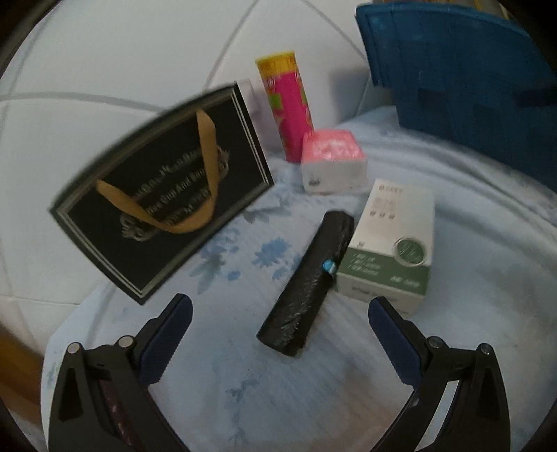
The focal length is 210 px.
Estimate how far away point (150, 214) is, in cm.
21.4
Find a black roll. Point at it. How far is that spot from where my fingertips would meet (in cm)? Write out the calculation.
Where the fingertips would meet: pixel (277, 290), depth: about 13.1 cm
Black roll: pixel (306, 281), depth: about 17.4 cm
Ahead = object depth - fingertip depth = 17.4 - 13.1 = 4.3 cm
Right of the fingertips: about 2.4 cm
Down from the fingertips: about 0.4 cm
Straight-line distance = sqrt(ahead^2 + right^2 + down^2) = sqrt(4.3^2 + 2.4^2 + 0.4^2) = 4.9 cm
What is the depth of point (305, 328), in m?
0.156
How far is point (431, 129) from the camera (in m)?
0.333
